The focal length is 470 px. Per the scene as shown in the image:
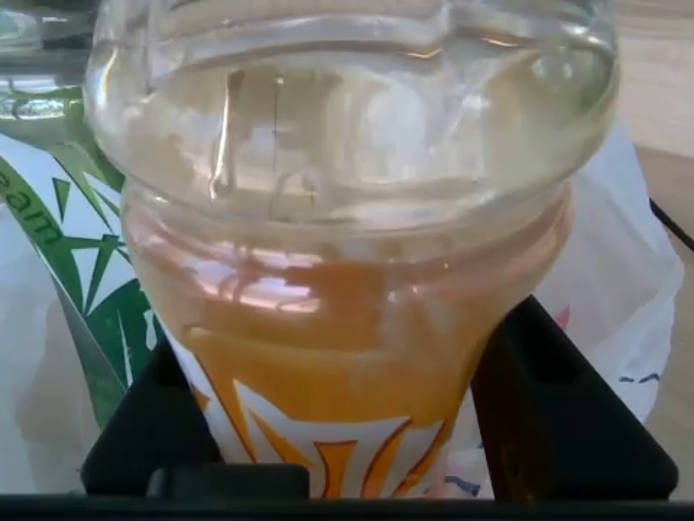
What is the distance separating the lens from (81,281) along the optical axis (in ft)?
0.373

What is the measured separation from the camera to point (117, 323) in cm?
12.4

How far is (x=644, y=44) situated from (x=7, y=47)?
1.419 ft

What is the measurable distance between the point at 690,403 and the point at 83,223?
24.7 cm

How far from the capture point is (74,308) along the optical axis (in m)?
0.122

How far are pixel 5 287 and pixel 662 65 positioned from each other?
1.481 feet

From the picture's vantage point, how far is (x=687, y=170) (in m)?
0.383

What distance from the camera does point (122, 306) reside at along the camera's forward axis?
121mm

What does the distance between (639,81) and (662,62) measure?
0.061ft

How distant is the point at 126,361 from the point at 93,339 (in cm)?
1.1

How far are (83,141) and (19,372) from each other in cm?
13.5

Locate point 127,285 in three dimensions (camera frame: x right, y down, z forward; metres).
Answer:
(-0.055, 0.006, 0.117)

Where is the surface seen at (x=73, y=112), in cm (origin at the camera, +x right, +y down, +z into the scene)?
(-5.1, -2.8, 8.6)

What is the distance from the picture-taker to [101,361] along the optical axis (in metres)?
0.138

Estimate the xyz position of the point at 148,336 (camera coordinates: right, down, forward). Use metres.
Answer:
(-0.055, 0.021, 0.130)

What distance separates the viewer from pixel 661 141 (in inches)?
15.96

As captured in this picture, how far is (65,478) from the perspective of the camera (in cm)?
17.2

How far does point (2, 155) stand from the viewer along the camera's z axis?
89mm
